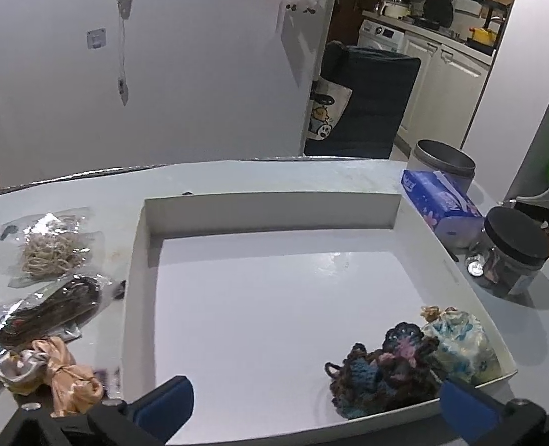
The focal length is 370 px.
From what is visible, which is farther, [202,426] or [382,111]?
[382,111]

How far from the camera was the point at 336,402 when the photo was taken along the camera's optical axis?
26.4 cm

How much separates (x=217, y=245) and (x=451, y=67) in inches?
80.98

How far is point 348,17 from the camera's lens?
2.872 meters

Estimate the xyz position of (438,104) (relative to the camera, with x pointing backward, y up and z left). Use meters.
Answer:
(-2.058, 0.767, -0.965)

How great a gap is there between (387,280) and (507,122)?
5.260 ft

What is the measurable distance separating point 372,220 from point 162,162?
891 millimetres

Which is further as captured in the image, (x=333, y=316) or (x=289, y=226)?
(x=289, y=226)

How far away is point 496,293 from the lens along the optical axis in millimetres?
397

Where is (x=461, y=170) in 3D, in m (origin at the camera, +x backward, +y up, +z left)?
(-0.535, 0.093, -0.290)

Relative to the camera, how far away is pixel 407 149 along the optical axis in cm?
243.8

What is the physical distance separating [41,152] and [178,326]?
1.035 meters

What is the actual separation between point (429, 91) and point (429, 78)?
0.291ft

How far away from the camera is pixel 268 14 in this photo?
97.8cm

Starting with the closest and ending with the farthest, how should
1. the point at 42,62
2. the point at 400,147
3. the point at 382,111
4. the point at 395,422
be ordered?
the point at 395,422 < the point at 42,62 < the point at 382,111 < the point at 400,147

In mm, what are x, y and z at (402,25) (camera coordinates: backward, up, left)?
(-2285, 1449, -842)

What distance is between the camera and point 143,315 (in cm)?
32.1

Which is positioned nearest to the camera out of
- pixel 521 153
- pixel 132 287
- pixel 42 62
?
pixel 132 287

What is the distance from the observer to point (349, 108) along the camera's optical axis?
1.283 meters

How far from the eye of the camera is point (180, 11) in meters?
0.915

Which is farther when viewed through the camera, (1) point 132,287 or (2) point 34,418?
(1) point 132,287

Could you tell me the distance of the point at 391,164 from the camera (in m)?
0.632

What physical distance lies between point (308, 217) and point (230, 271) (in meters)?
0.121
